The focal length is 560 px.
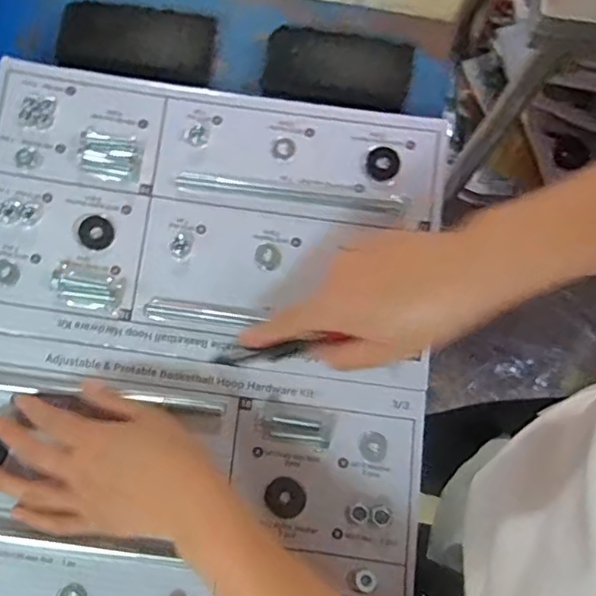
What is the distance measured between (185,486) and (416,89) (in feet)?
1.474

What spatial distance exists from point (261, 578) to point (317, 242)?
28.6 centimetres

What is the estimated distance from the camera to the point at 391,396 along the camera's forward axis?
47.4 centimetres

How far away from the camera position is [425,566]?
0.451 metres

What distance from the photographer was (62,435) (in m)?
0.379

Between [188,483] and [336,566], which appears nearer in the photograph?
[188,483]

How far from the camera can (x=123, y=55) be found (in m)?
0.551

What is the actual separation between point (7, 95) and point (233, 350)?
30.4 cm

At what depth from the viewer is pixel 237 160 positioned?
0.522 metres

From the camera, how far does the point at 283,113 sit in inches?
21.39

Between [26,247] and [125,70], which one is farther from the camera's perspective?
[125,70]

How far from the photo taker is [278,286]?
1.614 feet

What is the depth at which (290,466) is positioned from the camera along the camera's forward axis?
438 mm

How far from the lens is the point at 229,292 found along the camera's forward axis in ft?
1.581

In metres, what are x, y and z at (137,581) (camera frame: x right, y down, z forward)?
(-0.121, 0.216, 0.383)

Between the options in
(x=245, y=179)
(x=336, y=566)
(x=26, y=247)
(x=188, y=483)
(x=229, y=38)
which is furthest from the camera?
(x=229, y=38)

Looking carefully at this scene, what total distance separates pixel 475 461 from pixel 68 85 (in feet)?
1.641

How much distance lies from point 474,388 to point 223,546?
1.269 metres

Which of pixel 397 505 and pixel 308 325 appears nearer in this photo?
pixel 308 325

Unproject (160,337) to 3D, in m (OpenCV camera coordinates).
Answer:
(-0.116, 0.035, 0.458)

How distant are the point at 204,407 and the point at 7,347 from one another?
0.561 ft

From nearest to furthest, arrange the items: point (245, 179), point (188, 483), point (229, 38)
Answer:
point (188, 483), point (245, 179), point (229, 38)

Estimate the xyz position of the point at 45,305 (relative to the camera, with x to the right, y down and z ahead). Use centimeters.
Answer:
(-21.2, 0.7, 44.9)
